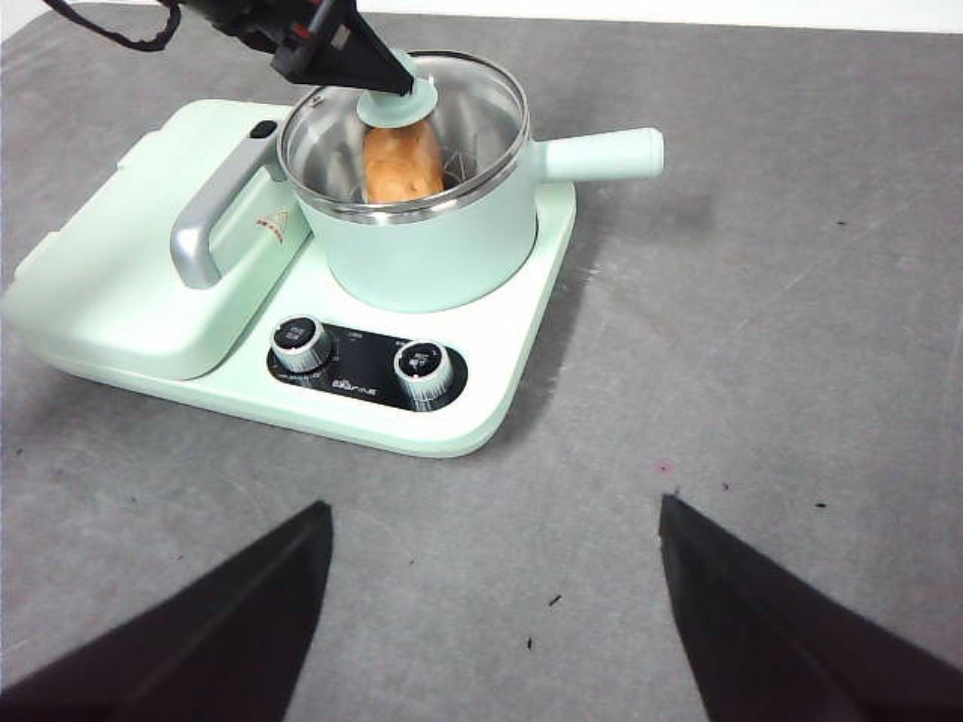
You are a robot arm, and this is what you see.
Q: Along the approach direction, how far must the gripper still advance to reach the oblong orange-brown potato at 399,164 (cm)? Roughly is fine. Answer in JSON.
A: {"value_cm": 32}
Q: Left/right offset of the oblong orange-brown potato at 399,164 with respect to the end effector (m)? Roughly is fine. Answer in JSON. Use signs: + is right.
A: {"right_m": -0.06}
